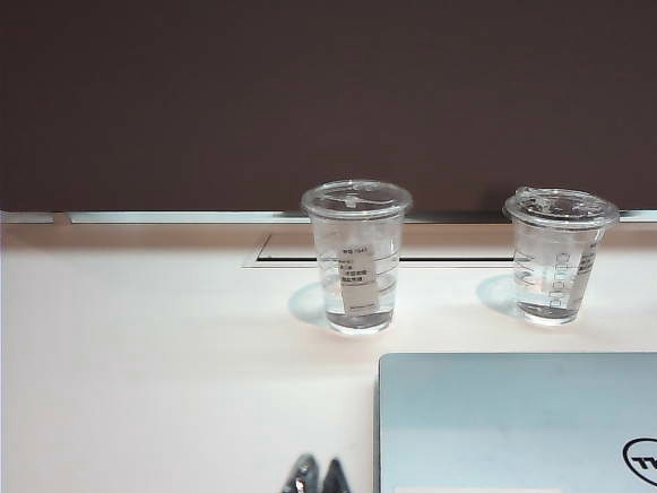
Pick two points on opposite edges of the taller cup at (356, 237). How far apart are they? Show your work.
Actual span ≈ 13.9 cm
Edges: (356, 180), (356, 333)
Apparent span = 333 − 180 = 153 px
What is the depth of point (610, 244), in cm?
65.9
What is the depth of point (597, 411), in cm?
34.0
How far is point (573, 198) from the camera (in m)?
0.46
